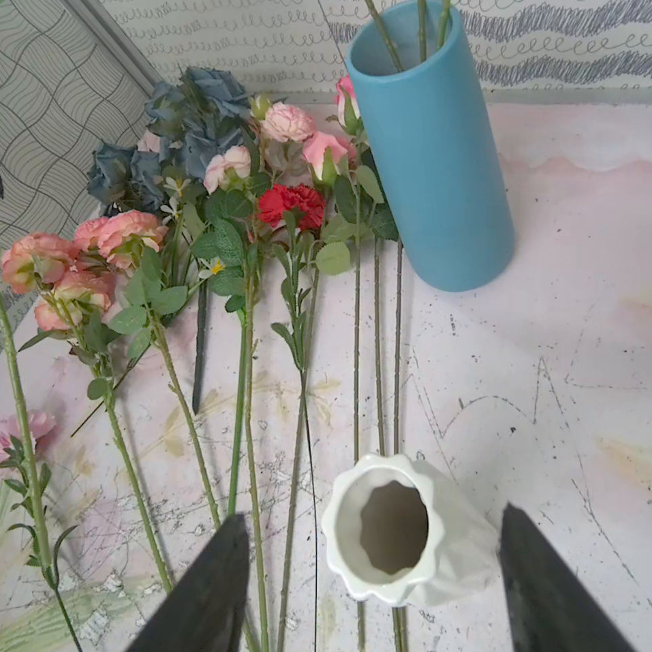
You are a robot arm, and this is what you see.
width check, the blue vase vs 3.4 cm: is it wider
(A) No
(B) Yes
B
How long is the blue vase, as best you can tell?
(A) 2.4 cm
(B) 10.3 cm
(C) 4.9 cm
(D) 21.3 cm
D
The salmon-pink rose at pixel (36,260) is how far from the camera?
(A) 96.1 cm
(B) 51.6 cm
B
Please tell me the depth of the pink flower at pixel (286,124) as seen from the camera.
(A) 170.7 cm
(B) 50.1 cm
(C) 92.4 cm
B
